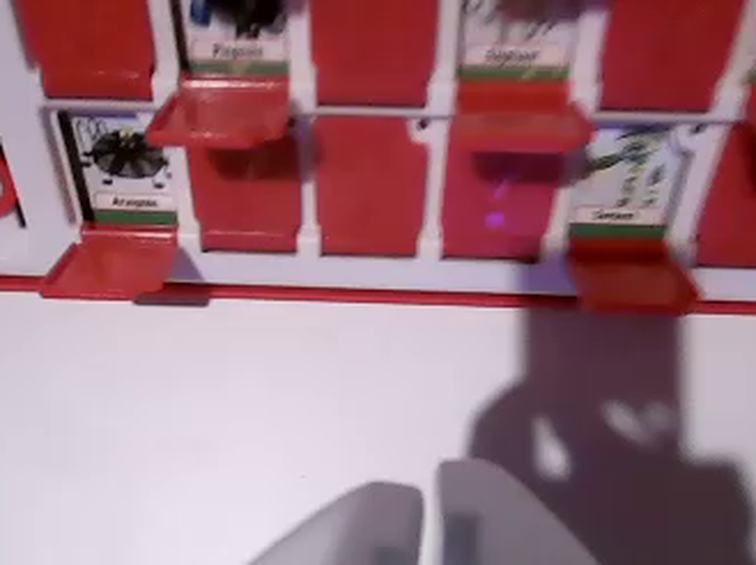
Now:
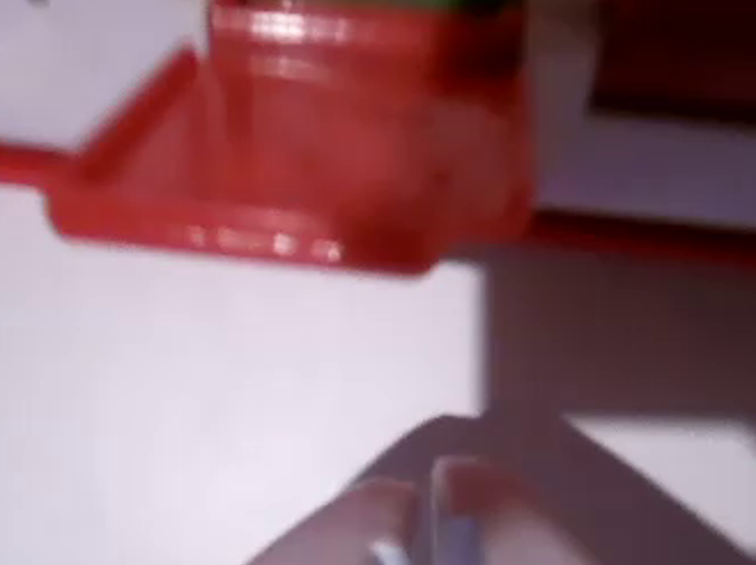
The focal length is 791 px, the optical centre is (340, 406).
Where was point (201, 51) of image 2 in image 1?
[79, 244]
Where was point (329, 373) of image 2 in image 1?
[140, 349]
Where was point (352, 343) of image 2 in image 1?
[148, 337]
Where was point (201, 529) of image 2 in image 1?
[95, 413]
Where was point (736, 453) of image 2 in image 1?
[286, 362]
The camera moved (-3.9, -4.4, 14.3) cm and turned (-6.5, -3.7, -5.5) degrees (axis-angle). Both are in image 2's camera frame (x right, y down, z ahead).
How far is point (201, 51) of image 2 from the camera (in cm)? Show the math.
In image 1: (79, 244)
Lens distortion: small
With the camera's turn undone = (79, 244) rotated by (6.5, 3.7, 5.5) degrees = (148, 129)
Disparity in y = 129 - 51 = 78 px
Pixels from centre = 129 - 406 = -277 px
Depth = (focal length * move down - pixels from centre * move ahead) / disparity = (791 * (-4.4) - (-277) * 14.3) / 78 = (-3480.4 - (-3961.1)) / 78 = 480.7 / 78 = 6.2 cm
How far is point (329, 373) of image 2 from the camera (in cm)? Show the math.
In image 1: (140, 349)
Lens distortion: small
With the camera's turn undone = (140, 349) rotated by (6.5, 3.7, 5.5) degrees = (201, 243)
Disparity in y = 243 - 373 = -130 px
Pixels from centre = 243 - 406 = -163 px
Depth = (focal length * move down - pixels from centre * move ahead) / disparity = (791 * (-4.4) - (-163) * 14.3) / (-130) = (-3480.4 - (-2330.9)) / (-130) = -1149.5 / (-130) = 8.8 cm
